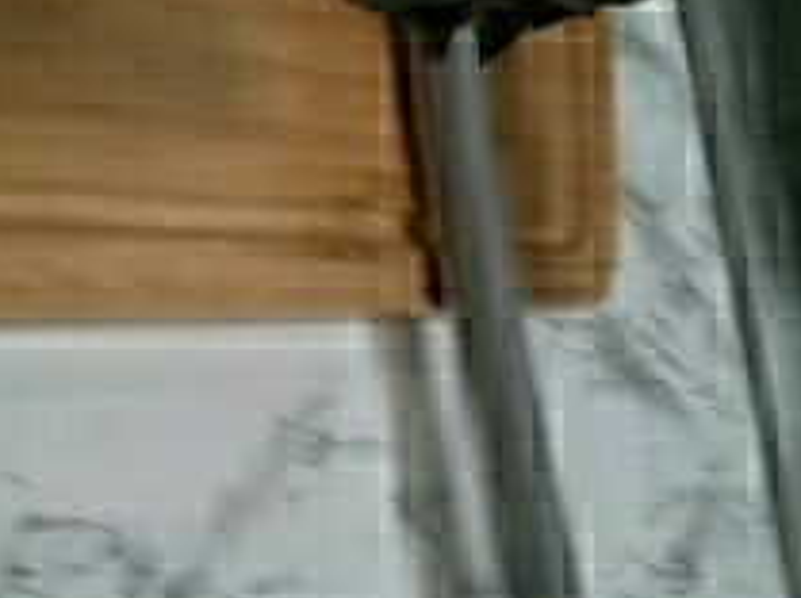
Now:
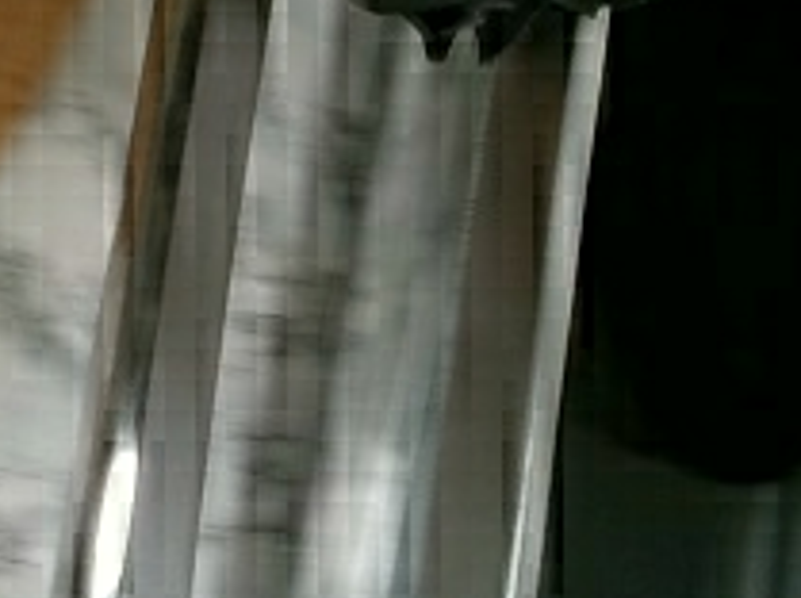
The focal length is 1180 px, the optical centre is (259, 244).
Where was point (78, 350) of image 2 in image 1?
[662, 382]
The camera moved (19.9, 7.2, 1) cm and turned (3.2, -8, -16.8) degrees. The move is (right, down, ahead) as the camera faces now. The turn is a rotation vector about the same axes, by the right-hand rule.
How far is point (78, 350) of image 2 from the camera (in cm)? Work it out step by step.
Same point in image 1: (662, 382)
Lens distortion: small
With the camera's turn undone = (662, 382) rotated by (-3.2, 8, 16.8) degrees = (787, 602)
Shift in x = 787 − 78 = 709 px
Pixels from centre = 787 − 259 = 528 px
Depth = (focal length × move right − pixels from centre × move ahead) / shift = (1180 × 19.9 − 528 × 1) / 709 = (23482 − 528) / 709 = 22954 / 709 = 32.4 cm
